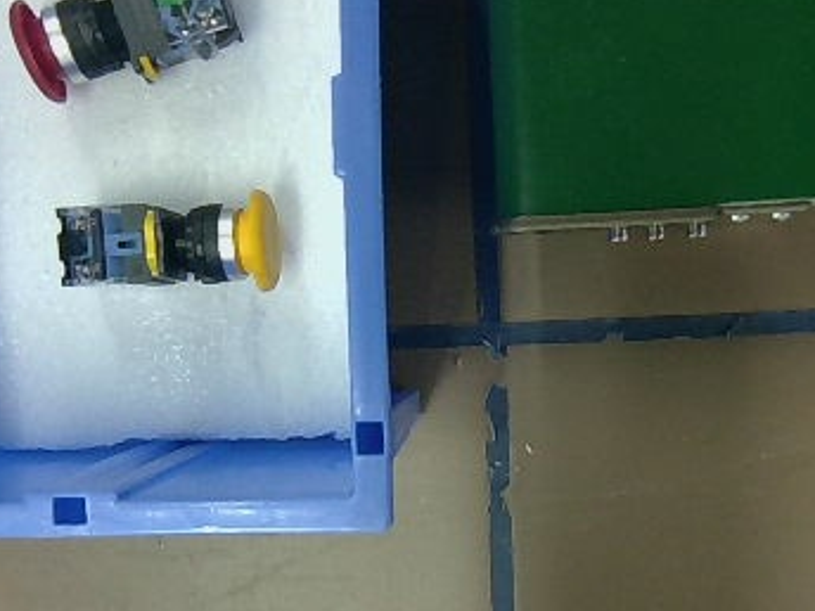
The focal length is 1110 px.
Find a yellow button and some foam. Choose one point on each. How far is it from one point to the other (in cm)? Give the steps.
Yellow button: at (257, 233), depth ~ 42.7 cm
Foam: at (84, 363), depth ~ 45.2 cm
Gap in the image plane ~ 9.0 cm
Depth gap = 45.2 - 42.7 = 2.5 cm
Straight-line distance = sqrt(gap in the image plane**2 + depth gap**2) = sqrt(9.0**2 + 2.5**2) = 9.3 cm
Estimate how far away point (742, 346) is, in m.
0.47
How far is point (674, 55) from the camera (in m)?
0.40
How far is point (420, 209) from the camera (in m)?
0.47
